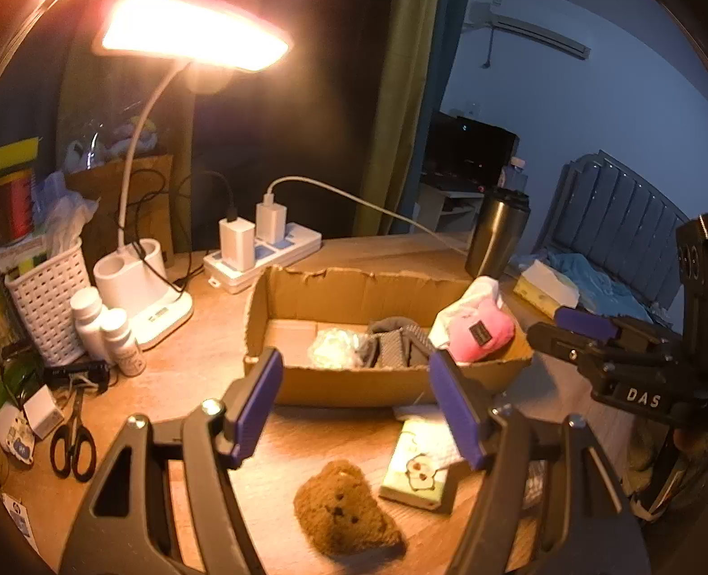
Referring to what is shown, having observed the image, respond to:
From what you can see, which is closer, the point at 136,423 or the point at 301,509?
the point at 136,423

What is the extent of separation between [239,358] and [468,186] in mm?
1555

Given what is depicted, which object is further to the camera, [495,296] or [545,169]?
[545,169]

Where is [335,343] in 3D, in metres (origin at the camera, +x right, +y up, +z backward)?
(-0.016, -0.048, -0.234)

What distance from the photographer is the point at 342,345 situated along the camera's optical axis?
0.234m

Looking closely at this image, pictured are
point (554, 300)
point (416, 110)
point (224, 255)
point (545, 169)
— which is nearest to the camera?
point (224, 255)

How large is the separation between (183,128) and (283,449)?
0.453 metres

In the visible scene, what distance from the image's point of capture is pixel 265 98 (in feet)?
1.866

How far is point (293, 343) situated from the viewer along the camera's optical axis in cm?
27.5

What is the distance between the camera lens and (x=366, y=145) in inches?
35.70

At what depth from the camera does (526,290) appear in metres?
0.425

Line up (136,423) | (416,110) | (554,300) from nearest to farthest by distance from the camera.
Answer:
(136,423)
(554,300)
(416,110)

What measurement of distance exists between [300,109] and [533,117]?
5.989ft

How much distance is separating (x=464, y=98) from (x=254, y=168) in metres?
1.854

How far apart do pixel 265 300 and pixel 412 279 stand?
0.527 ft

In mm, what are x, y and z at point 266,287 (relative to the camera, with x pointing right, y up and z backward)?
(-91, 0, -275)

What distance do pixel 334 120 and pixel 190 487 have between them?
925 millimetres

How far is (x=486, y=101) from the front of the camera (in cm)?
154.5

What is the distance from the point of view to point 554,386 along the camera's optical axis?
10.76 inches

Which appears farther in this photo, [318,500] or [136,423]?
[318,500]

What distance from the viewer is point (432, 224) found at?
125.4 cm

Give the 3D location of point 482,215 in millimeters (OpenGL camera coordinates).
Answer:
(219, 122, -420)

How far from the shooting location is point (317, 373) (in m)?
0.177
